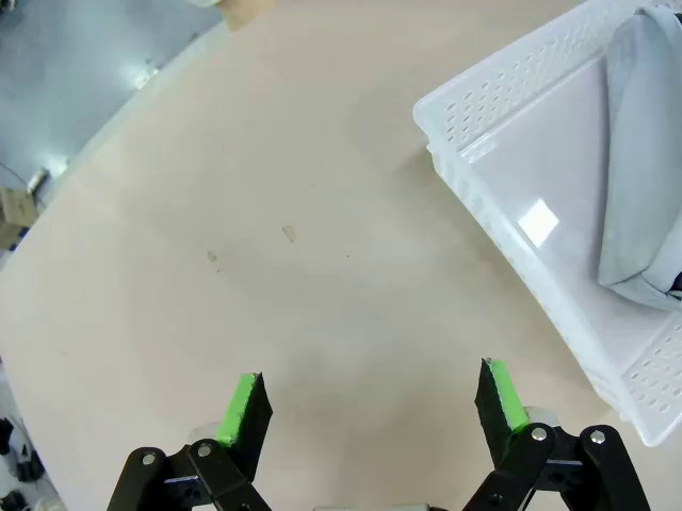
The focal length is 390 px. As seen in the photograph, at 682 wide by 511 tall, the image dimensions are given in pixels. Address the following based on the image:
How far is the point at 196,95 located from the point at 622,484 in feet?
1.182

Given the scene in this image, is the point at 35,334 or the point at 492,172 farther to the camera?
the point at 35,334

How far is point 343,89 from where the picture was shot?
0.883 ft

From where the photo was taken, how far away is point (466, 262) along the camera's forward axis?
0.777ft

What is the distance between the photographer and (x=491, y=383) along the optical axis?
11.5 centimetres

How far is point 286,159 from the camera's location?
0.886ft

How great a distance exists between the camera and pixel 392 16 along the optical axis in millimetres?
271

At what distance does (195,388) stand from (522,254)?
9.19 inches

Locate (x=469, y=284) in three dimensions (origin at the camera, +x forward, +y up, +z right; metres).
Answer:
(0.235, -0.015, 0.081)

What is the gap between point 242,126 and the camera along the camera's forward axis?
0.923ft

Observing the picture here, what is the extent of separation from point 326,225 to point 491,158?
4.78 inches

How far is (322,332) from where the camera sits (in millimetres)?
248

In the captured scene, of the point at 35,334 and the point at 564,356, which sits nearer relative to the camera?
the point at 564,356

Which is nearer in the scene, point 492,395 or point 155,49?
point 492,395

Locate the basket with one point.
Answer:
(469,160)

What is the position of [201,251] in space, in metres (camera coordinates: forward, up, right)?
(0.273, 0.007, -0.103)

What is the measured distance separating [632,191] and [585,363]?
121mm

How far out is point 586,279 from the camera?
0.219 meters
